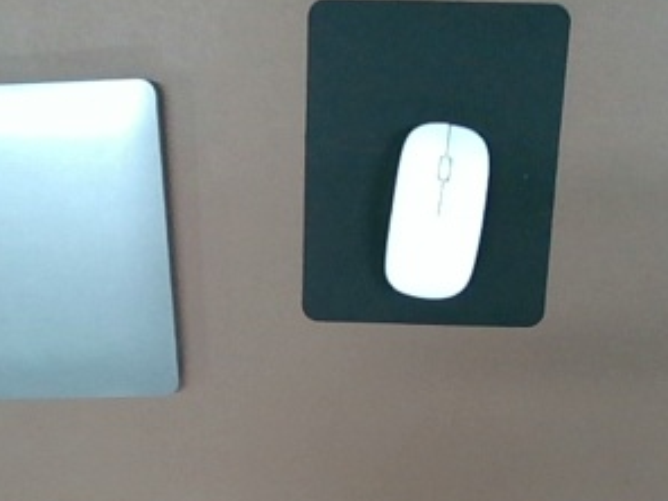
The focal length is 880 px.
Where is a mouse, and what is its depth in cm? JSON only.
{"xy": [443, 170], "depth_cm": 54.8}
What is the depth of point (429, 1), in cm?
54.7
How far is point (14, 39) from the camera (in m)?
0.56
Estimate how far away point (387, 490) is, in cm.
63.6
